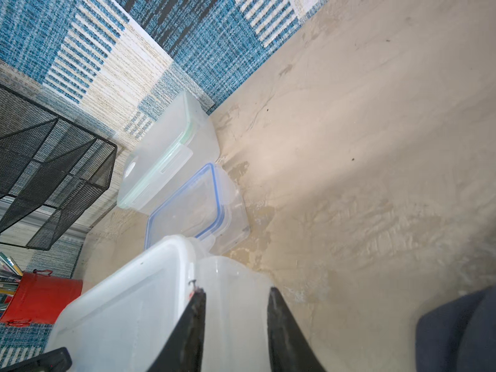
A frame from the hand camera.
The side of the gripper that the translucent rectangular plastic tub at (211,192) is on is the left.
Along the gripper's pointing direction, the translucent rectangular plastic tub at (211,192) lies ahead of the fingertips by 13.4 cm.
